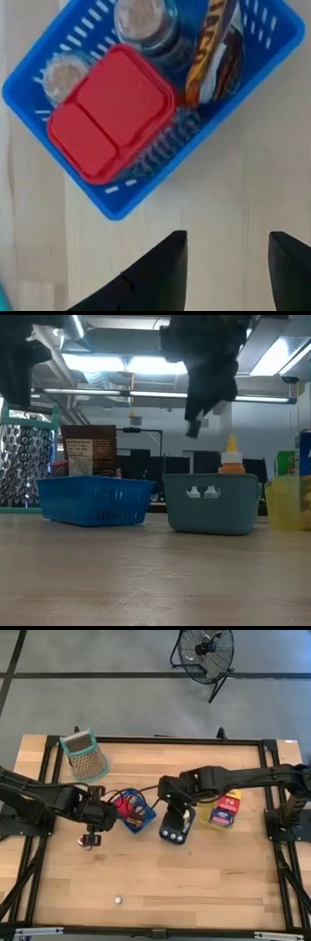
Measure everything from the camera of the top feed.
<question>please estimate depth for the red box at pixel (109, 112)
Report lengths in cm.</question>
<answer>17.8 cm</answer>
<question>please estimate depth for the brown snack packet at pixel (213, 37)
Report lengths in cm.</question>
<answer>16.9 cm</answer>
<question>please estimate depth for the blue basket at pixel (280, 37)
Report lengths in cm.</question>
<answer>20.1 cm</answer>
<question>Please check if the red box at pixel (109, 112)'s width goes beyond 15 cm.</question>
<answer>nope</answer>
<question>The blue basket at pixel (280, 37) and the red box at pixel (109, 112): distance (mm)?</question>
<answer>105 mm</answer>
